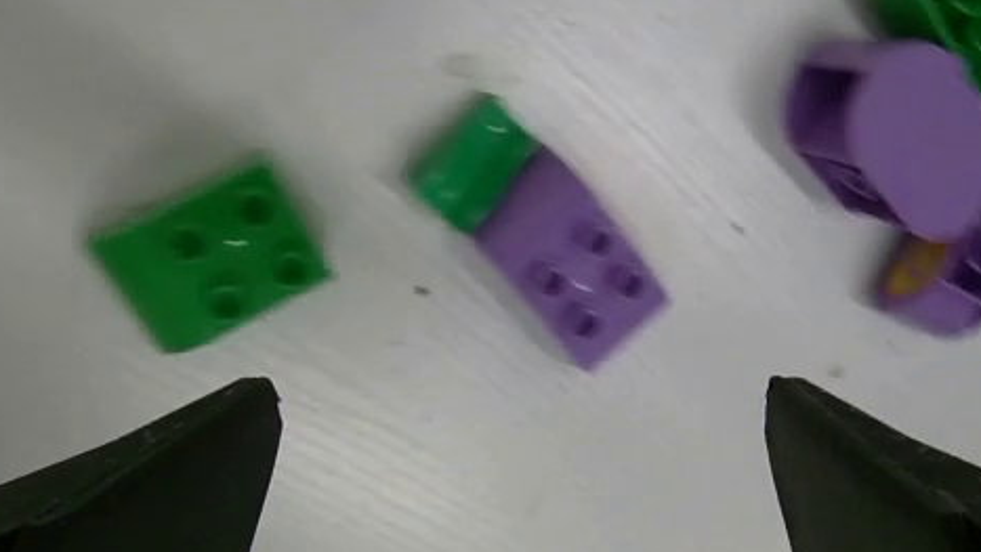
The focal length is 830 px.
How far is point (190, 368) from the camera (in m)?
0.207
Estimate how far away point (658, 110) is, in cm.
22.8
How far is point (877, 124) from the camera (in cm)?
21.7
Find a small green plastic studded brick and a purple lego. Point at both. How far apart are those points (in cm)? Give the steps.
Small green plastic studded brick: at (213, 257), depth: about 18.2 cm
Purple lego: at (557, 246), depth: about 21.1 cm
Gap across the image: about 7.7 cm
Depth gap = 21.1 - 18.2 = 2.9 cm
Total distance = sqrt(gap across the image^2 + depth gap^2) = sqrt(7.7^2 + 2.9^2) = 8.2 cm
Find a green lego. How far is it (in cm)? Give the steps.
Location: (469, 168)
Edge pixels: (435, 207), (515, 124)
Span in pixels = sqrt((515 - 435)^2 + (207 - 124)^2) = 115 px
Actual span: about 2.9 cm
Depth = focal length * actual span / span in pixels = 830 * 2.9 / 115 = 20.9 cm
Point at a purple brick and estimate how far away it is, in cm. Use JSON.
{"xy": [946, 288], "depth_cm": 25.9}
